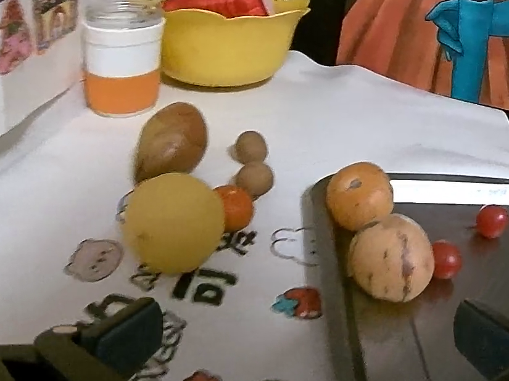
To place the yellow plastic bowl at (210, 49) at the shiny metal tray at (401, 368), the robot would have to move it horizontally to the right in the image.
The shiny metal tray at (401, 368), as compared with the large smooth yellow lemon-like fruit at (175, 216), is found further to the right in the image.
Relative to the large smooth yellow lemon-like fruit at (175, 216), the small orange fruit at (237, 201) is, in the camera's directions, 24 millimeters right, 6 millimeters up and 61 millimeters forward.
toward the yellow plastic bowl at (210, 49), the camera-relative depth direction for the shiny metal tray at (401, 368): farther
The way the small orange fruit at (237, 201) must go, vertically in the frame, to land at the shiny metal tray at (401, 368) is down.
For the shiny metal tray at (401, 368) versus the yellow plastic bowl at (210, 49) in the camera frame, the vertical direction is down.
